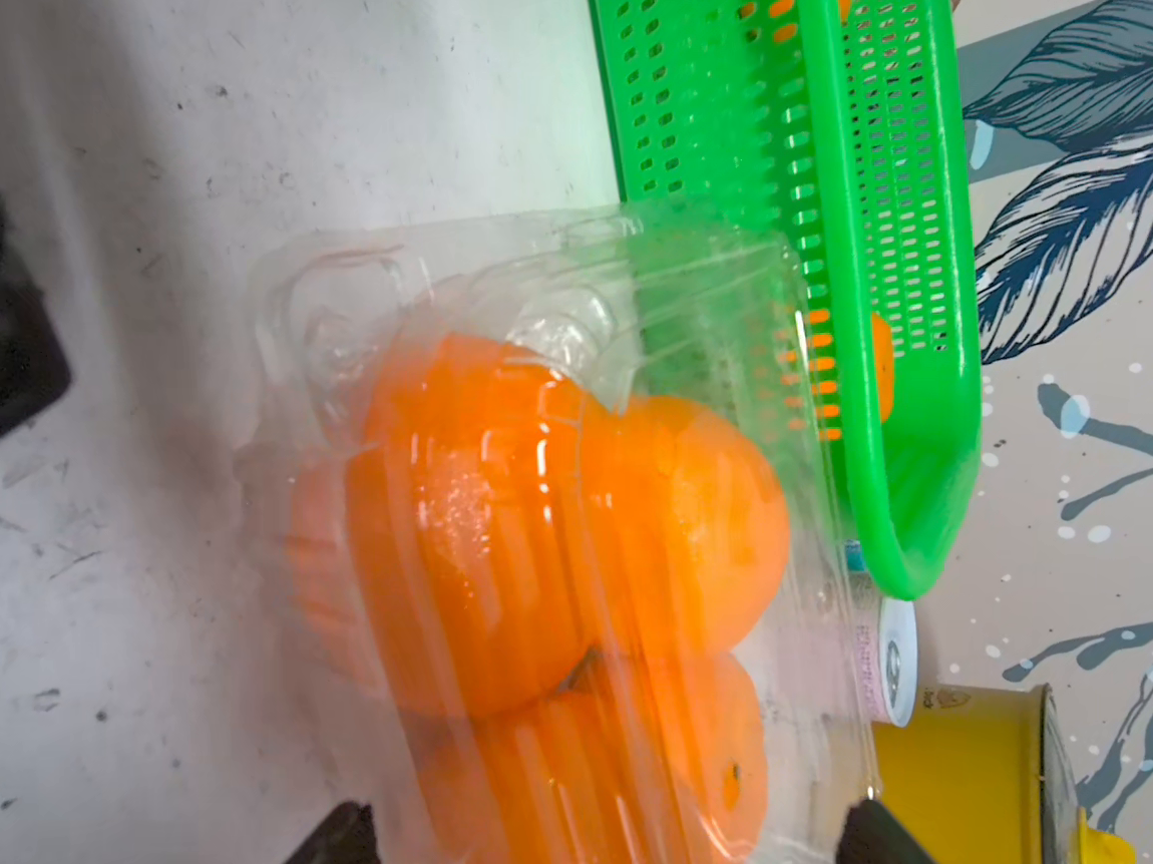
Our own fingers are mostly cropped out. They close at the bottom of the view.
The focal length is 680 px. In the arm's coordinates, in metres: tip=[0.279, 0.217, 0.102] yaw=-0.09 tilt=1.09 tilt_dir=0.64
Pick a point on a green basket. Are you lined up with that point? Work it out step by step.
Green basket: at (705, 67)
Where the gripper would land if lowered straight down: (270, 741)
Gap right in the image ~ 0.114 m
Gap up in the image ~ 0.204 m
Image right, in the arm's axes = (cos(yaw), sin(yaw)) = (cos(-0.09), sin(-0.09)) = (0.996, -0.090)
Image up, in the arm's axes = (-sin(yaw), cos(yaw)) = (0.090, 0.996)
Move = gap right * image right + gap up * image up = 0.114 * (0.996, -0.090) + 0.204 * (0.090, 0.996) = (0.132, 0.193) m
Goal = tip + move = (0.279, 0.217) + (0.132, 0.193) = (0.411, 0.410) m
Length of the move = sqrt(0.132**2 + 0.193**2) = 0.234 m
Lined up (within 0.02 m)? 0.234 >= 0.02, so no
